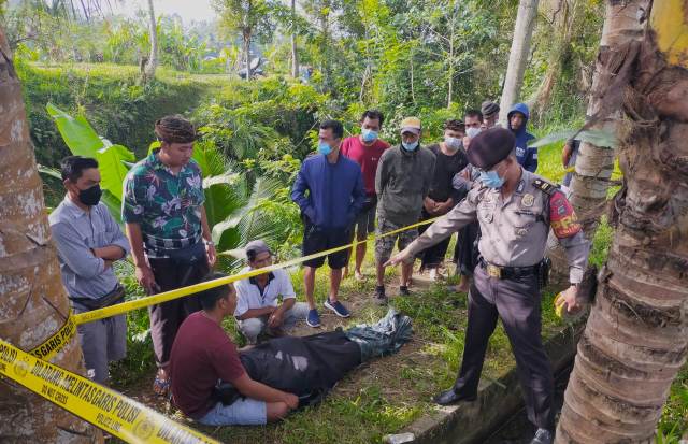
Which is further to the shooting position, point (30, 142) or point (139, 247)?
point (139, 247)

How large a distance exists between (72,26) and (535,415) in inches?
126

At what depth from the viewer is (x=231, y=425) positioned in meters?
2.98

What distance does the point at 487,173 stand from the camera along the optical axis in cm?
266

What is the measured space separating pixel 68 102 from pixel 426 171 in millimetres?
10352

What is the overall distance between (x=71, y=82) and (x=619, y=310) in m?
13.3

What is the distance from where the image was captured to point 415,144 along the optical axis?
13.8ft

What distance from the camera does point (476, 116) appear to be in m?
4.81

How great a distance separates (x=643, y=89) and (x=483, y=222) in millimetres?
1565

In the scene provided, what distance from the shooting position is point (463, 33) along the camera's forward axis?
402 inches

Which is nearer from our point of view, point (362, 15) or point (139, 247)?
point (139, 247)

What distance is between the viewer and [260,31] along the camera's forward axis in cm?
1535

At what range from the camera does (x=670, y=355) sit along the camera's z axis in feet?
5.13

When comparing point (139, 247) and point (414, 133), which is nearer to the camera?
point (139, 247)

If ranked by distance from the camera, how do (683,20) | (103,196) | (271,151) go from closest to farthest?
(683,20) → (103,196) → (271,151)

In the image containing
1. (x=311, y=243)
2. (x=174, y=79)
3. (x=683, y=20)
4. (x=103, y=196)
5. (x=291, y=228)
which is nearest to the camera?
(x=683, y=20)

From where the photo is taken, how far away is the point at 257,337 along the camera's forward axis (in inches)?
154

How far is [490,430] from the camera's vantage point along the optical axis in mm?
3660

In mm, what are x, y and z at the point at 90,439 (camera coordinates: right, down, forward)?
(-864, 741, 1624)

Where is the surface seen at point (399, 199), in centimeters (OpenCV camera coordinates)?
(50, -21, 432)

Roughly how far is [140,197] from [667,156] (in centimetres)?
279

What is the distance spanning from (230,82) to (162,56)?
5468 millimetres

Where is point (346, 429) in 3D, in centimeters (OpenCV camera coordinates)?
(2, 129, 296)
